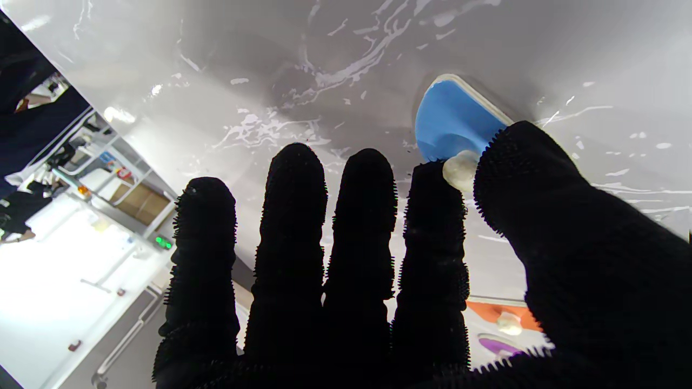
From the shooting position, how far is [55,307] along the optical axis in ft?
9.76

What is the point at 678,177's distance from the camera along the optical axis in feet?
0.24

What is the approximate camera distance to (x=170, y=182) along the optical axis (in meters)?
0.38

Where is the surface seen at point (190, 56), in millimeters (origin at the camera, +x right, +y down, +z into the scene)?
(-72, -67, 140)

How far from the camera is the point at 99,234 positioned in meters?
3.14

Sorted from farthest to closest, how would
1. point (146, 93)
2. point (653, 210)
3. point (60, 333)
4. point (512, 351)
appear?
point (60, 333)
point (512, 351)
point (146, 93)
point (653, 210)

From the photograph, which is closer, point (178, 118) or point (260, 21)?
point (260, 21)

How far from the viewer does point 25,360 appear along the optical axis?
2858mm

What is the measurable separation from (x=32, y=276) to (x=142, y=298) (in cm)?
345.9

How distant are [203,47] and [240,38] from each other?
0.089 feet

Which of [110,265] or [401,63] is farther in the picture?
[110,265]

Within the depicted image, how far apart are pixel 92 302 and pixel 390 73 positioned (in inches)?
165.46

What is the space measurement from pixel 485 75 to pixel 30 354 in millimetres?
4506

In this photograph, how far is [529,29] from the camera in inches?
2.59

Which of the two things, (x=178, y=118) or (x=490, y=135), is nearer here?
(x=490, y=135)

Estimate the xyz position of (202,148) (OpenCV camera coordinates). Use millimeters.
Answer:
(-107, -38, 228)

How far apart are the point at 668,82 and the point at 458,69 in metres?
0.04

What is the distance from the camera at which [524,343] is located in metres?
0.21

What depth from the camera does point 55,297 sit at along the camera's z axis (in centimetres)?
296.9

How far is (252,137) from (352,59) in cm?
9.5

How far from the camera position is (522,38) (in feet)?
0.22

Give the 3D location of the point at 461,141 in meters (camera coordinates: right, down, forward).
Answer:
(0.041, -0.019, 0.100)

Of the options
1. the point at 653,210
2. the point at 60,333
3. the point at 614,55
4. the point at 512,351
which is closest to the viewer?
the point at 614,55
